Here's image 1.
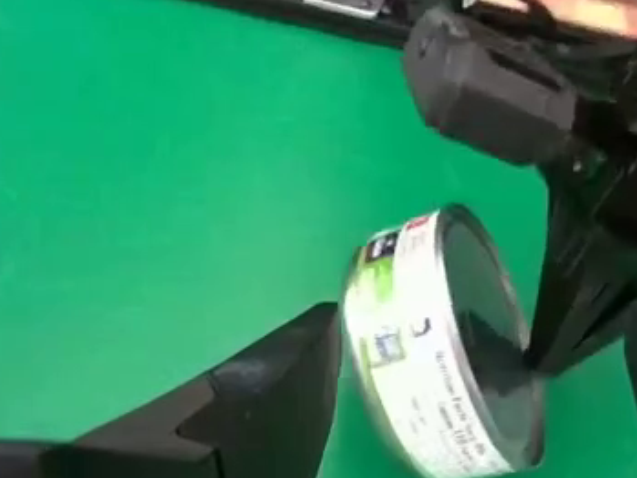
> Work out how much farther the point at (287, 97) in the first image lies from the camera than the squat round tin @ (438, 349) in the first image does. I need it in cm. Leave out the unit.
19.8
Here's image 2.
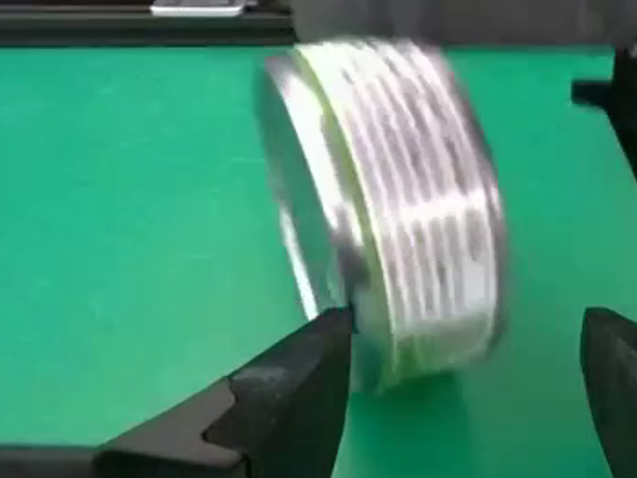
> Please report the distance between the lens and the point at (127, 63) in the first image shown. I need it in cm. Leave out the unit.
35.7
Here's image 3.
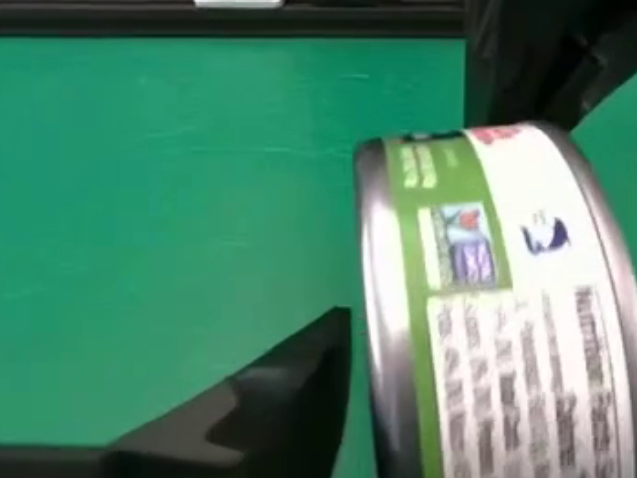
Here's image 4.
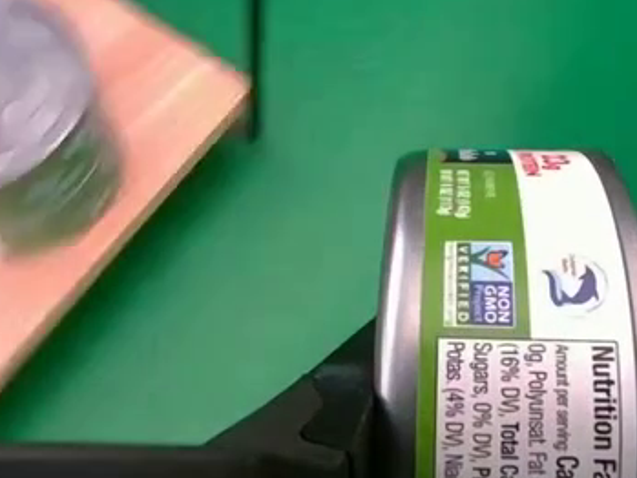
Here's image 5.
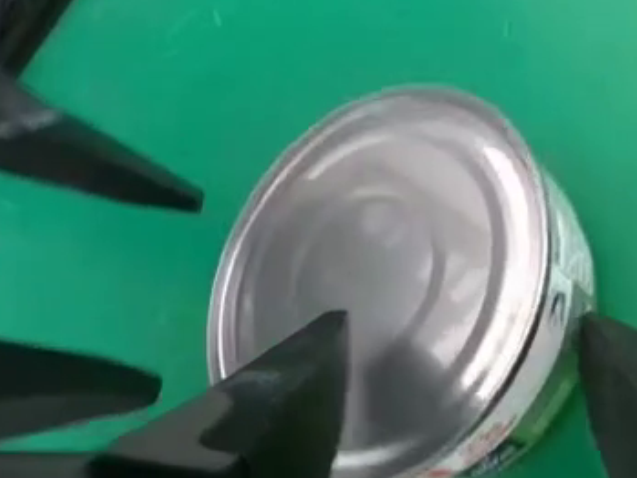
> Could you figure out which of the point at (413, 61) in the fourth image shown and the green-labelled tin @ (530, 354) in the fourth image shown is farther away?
point at (413, 61) in the fourth image shown
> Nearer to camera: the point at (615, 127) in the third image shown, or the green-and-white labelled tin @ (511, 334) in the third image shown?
green-and-white labelled tin @ (511, 334) in the third image shown
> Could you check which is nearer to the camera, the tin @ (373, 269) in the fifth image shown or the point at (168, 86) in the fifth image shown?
tin @ (373, 269) in the fifth image shown
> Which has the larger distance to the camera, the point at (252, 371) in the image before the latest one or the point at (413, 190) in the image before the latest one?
point at (252, 371) in the image before the latest one
